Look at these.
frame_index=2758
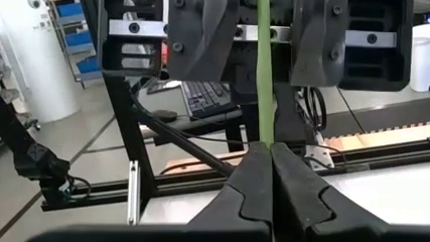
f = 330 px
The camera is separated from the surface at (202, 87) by 124.5 cm.
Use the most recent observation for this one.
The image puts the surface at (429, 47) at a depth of 294.4 cm.
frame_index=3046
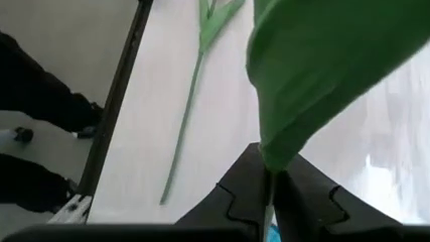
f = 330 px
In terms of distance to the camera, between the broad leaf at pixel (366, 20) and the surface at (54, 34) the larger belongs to the surface at (54, 34).
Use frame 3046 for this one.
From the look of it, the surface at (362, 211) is 6.3 cm from the camera.
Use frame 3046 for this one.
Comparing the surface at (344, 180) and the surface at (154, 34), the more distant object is the surface at (154, 34).
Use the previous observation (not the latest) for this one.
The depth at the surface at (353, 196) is 65.5 cm.
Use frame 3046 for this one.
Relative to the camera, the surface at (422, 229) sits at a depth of 3.6 cm.
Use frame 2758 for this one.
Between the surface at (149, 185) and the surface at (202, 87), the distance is 54.1 cm.
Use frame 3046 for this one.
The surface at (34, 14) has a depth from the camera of 161.2 cm.
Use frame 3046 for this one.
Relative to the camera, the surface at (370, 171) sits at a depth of 31.4 cm.
